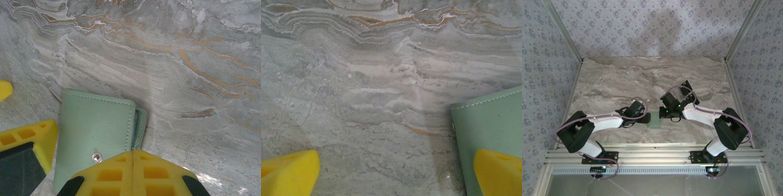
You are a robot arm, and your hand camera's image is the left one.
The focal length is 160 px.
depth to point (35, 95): 17.6 cm
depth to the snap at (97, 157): 12.1 cm
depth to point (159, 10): 12.4 cm
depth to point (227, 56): 11.0 cm
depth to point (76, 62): 15.4 cm
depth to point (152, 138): 13.4 cm
